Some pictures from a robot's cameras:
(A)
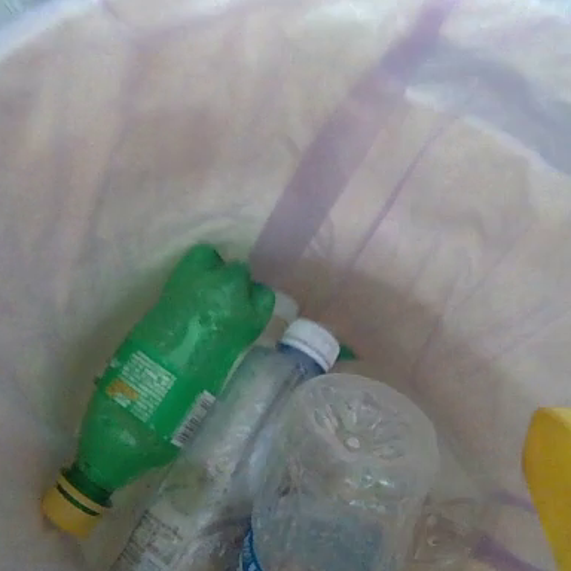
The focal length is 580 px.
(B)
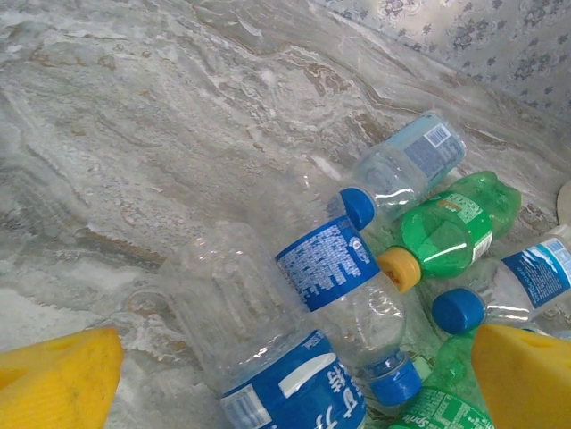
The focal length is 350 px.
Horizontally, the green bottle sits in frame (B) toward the right.
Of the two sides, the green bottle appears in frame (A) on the left.
